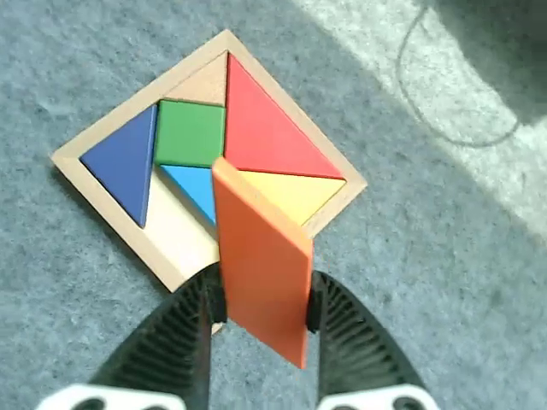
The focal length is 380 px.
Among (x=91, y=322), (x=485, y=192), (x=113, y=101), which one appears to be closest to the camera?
(x=91, y=322)

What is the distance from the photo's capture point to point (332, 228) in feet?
0.734

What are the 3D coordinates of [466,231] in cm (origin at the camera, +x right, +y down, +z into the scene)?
(11.3, 1.6, 24.0)

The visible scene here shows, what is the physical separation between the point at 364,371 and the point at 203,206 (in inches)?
5.39

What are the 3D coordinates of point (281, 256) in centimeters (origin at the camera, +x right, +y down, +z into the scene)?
(-0.1, 1.4, 10.7)

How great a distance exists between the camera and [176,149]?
0.205 meters

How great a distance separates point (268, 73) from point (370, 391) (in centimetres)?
18.9

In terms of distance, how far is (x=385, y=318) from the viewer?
8.63 inches

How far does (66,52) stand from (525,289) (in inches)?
11.94

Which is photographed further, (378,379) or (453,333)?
(453,333)

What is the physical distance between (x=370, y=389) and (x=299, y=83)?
7.58 inches

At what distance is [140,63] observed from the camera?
0.721 feet

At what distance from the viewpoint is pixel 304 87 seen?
0.235 metres

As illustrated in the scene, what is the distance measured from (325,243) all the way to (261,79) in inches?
3.98

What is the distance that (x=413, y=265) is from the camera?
0.229m

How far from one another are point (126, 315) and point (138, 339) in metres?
0.116

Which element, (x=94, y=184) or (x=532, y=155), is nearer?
(x=94, y=184)

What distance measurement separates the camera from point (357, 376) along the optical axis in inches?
3.20

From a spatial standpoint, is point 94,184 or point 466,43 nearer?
point 94,184

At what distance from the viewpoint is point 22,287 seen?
7.38 inches

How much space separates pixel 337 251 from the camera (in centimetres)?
22.1

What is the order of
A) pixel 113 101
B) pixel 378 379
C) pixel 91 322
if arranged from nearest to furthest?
pixel 378 379 < pixel 91 322 < pixel 113 101

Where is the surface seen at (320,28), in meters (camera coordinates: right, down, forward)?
(0.023, -0.112, 0.245)
